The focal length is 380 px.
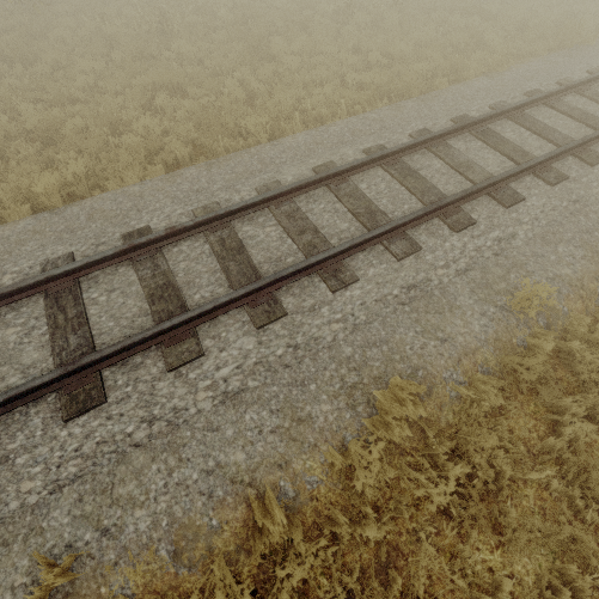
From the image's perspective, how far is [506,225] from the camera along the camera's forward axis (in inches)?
220

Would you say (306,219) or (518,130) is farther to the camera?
(518,130)

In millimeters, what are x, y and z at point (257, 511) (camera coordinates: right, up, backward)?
(-346, -1836, -3563)

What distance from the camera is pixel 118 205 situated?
21.5 feet

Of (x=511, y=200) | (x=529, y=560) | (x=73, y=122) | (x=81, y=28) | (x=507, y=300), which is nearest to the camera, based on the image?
(x=529, y=560)

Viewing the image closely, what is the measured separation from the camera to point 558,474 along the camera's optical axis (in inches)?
167

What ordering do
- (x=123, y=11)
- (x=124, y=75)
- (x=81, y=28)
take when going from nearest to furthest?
(x=124, y=75)
(x=81, y=28)
(x=123, y=11)

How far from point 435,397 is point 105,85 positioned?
10.4 metres

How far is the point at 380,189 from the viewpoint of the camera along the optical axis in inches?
244

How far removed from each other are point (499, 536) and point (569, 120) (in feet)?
25.2

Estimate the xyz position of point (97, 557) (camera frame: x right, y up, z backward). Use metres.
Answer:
(-1.77, -2.26, -3.76)

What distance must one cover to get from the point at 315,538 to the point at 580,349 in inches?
153

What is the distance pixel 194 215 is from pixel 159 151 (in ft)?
10.1

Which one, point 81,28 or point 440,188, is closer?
point 440,188

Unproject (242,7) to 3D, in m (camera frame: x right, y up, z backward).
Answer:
(-1.82, 9.38, -11.72)

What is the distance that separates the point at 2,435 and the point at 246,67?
31.4 ft

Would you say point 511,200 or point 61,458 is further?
point 511,200

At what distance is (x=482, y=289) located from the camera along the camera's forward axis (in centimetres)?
508

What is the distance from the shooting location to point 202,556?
3.88 metres

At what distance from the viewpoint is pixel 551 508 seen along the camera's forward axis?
4.08m

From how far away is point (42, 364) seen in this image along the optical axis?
4.73 metres

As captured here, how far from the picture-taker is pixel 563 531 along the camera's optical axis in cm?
367

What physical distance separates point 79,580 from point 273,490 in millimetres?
1746
